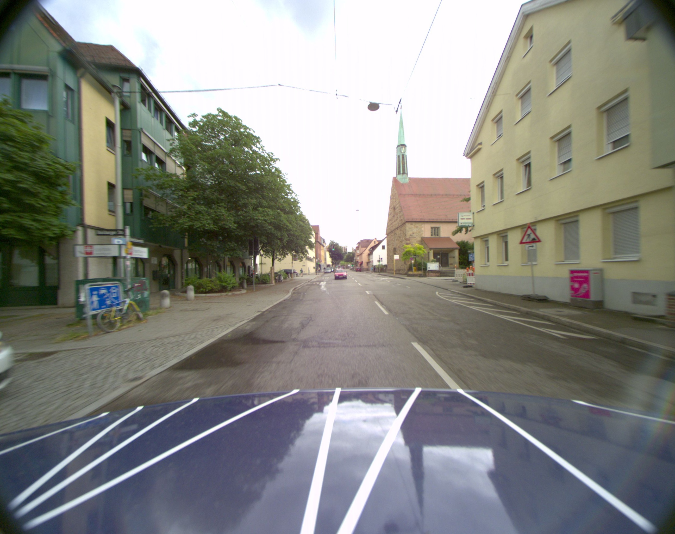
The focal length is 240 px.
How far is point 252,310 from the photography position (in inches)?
389

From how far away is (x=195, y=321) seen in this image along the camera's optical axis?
314 inches

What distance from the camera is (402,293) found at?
46.9 ft

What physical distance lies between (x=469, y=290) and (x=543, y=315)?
7.21m

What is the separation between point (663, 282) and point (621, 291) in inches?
37.6

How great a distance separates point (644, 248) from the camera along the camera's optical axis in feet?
19.8

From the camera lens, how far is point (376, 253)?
248 ft

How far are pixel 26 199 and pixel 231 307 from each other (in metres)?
6.72

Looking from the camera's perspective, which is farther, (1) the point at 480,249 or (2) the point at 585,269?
(1) the point at 480,249

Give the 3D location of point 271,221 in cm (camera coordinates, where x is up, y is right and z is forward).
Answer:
(291, -410, 1442)

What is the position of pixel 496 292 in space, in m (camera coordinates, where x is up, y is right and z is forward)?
(-1.17, 8.08, 12.12)

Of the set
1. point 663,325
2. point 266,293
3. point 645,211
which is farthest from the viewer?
point 266,293

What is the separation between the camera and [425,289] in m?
16.6

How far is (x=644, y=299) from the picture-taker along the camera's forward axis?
6.09 metres

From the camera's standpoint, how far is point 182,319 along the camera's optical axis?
8.30 m

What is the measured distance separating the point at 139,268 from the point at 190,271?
5830mm

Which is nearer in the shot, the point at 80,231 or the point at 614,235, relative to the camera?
the point at 614,235

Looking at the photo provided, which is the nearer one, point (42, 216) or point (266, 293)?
point (42, 216)

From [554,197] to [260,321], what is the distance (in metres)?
11.2

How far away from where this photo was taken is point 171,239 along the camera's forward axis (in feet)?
52.8

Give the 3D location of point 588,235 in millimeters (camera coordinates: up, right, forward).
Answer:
(1067, 7837, 7437)

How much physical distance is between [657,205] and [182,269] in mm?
24319

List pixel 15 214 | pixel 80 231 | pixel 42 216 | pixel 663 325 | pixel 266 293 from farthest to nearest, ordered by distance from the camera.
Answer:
pixel 266 293 → pixel 80 231 → pixel 42 216 → pixel 15 214 → pixel 663 325
